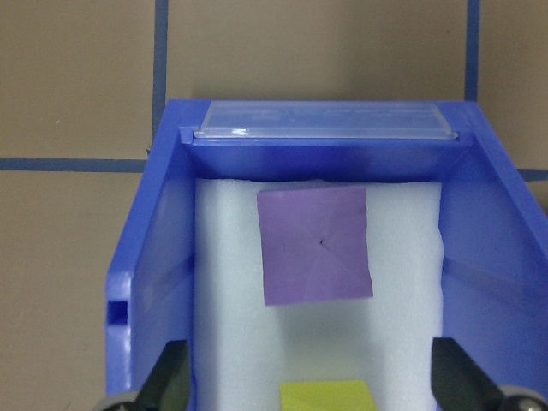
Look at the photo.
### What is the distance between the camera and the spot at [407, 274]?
0.281 metres

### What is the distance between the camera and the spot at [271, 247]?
0.224 metres

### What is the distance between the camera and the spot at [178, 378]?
0.127 metres

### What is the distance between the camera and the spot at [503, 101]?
0.306 metres

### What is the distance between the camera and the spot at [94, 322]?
0.310 metres

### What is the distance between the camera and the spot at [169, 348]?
0.132 metres

